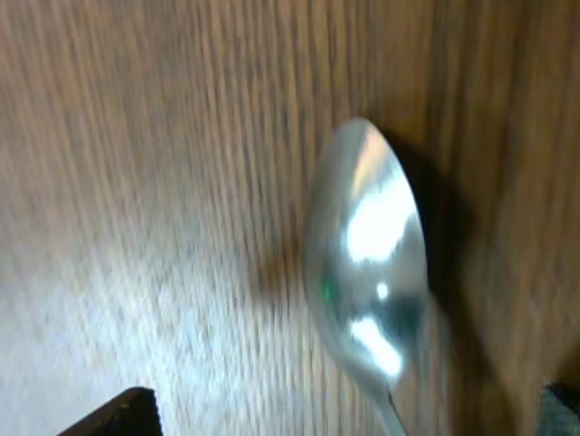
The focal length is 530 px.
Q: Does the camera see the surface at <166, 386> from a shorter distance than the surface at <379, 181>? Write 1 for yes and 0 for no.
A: 0
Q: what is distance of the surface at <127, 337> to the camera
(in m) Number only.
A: 0.123
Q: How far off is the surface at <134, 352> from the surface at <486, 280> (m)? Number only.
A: 0.080
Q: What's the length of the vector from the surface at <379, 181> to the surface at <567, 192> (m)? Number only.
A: 0.030
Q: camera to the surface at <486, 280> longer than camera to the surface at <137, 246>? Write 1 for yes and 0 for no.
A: 0
